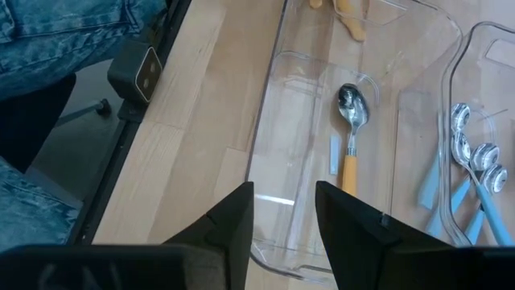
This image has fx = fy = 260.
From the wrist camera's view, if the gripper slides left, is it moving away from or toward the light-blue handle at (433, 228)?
away from
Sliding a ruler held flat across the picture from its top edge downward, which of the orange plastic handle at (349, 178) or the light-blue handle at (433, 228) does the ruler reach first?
the orange plastic handle
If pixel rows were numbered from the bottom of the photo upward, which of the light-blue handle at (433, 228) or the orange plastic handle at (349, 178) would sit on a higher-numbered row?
the orange plastic handle
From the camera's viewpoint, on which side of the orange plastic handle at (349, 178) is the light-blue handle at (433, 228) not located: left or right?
left
